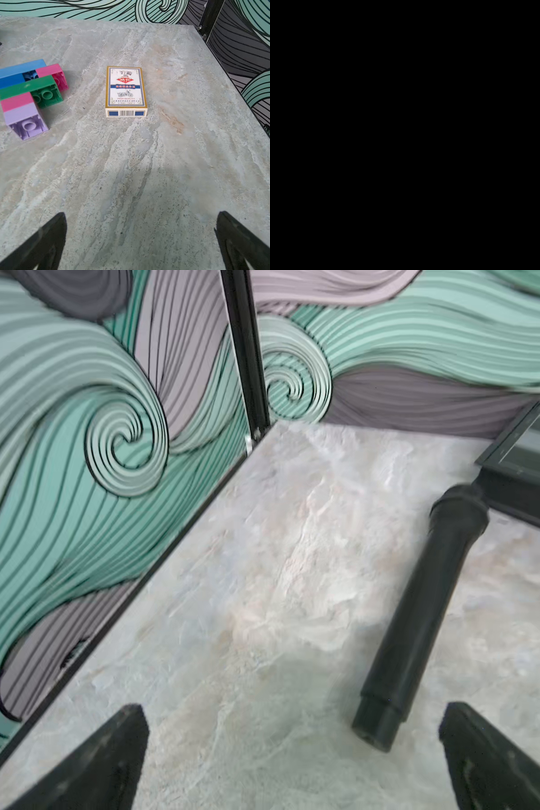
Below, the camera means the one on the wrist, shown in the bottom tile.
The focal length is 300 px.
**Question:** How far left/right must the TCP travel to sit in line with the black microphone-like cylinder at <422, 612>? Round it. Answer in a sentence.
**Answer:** The lateral move that lines the hand up with the black microphone-like cylinder at <422, 612> is 10 cm right.

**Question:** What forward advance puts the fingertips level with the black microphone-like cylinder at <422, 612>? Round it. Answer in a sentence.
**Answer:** For the fingertips to be even with the black microphone-like cylinder at <422, 612>, the arm must advance 12 cm.

